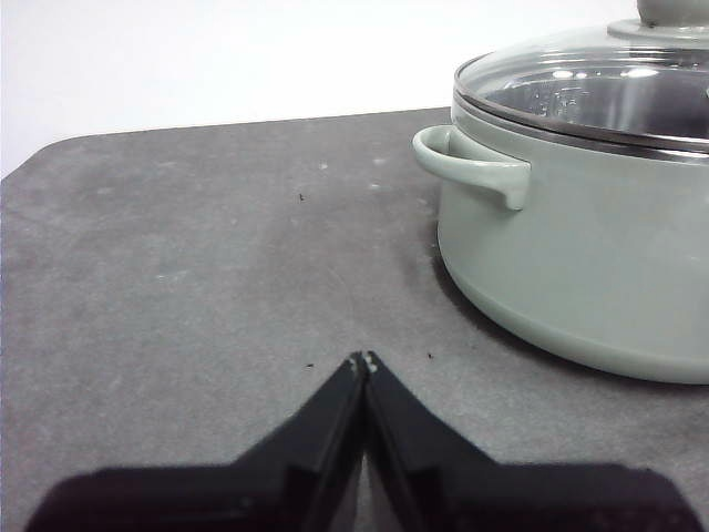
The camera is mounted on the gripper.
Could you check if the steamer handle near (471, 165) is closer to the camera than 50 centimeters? yes
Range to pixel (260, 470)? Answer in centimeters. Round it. 6 centimeters
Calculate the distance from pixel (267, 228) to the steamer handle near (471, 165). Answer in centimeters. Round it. 26 centimeters
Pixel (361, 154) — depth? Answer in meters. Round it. 0.61 meters
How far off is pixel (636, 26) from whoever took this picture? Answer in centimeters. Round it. 28 centimeters
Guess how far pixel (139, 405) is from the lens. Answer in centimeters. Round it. 28 centimeters
